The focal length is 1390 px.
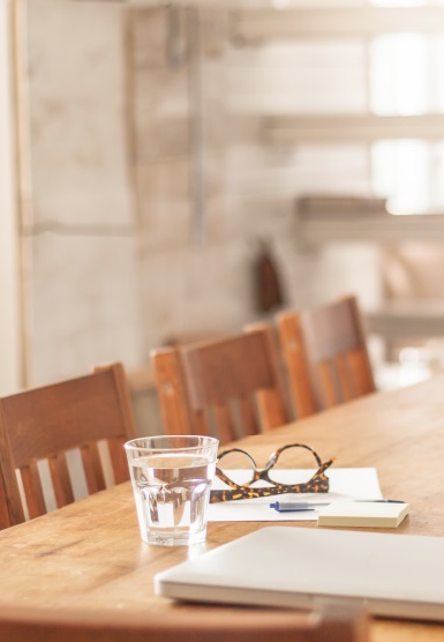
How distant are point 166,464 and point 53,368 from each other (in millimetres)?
2570

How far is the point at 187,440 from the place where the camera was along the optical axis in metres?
1.62

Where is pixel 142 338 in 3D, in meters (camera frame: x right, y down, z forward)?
(-0.27, 0.06, 4.69)

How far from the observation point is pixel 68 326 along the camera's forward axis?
160 inches

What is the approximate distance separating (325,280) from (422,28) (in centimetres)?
123

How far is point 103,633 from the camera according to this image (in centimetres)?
84

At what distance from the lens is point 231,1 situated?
5.28 m

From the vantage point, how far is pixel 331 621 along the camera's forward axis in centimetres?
79

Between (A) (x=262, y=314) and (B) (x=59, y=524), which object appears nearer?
(B) (x=59, y=524)

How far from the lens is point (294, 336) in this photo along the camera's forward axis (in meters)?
2.76

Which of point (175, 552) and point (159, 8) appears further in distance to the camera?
point (159, 8)

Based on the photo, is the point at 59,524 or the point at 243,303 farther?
the point at 243,303

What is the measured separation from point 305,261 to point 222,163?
0.85 metres

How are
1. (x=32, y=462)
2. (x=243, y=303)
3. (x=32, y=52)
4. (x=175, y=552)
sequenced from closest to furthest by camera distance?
(x=175, y=552) < (x=32, y=462) < (x=32, y=52) < (x=243, y=303)

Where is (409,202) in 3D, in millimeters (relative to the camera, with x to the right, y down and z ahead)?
(914, -575, 6774)

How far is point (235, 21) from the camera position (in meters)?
4.92

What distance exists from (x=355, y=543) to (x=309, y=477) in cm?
44

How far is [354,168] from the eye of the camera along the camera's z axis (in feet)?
20.1

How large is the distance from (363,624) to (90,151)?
3.45 metres

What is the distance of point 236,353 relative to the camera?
2.50 m

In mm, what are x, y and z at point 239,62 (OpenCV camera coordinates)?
(65, -965, 5227)

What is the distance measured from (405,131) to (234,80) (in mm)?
668

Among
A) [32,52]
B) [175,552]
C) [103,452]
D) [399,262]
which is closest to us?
[175,552]
